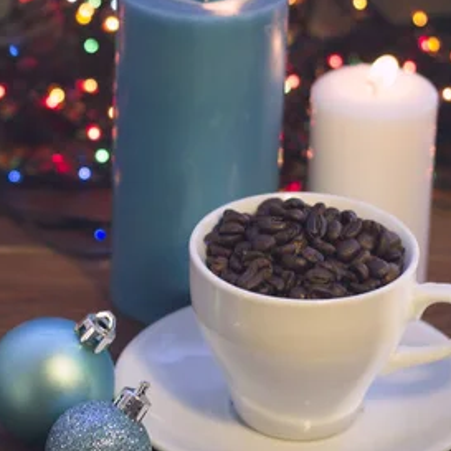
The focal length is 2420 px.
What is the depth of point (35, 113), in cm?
120.0
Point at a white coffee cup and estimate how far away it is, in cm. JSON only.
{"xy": [316, 336], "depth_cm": 89.1}
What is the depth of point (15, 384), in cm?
93.9
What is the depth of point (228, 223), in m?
0.934
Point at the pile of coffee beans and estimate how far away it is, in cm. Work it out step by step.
Pixel: (303, 251)
Opposite edges: (207, 245), (403, 258)
Size in the image = sqrt((403 - 207)^2 + (258 - 245)^2) = 196 px
Real size ≈ 7.5 cm
Depth = focal length * real size / size in the image = 2420 * 7.5 / 196 = 92.6 cm
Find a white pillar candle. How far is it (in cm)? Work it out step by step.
Pixel: (377, 141)
Opposite edges: (349, 66), (425, 280)
Size in the image = sqrt((425 - 349)^2 + (280 - 66)^2) = 227 px
Real size ≈ 9.6 cm
Depth = focal length * real size / size in the image = 2420 * 9.6 / 227 = 102.3 cm
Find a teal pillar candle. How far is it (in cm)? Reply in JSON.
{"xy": [190, 114], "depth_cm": 100.1}
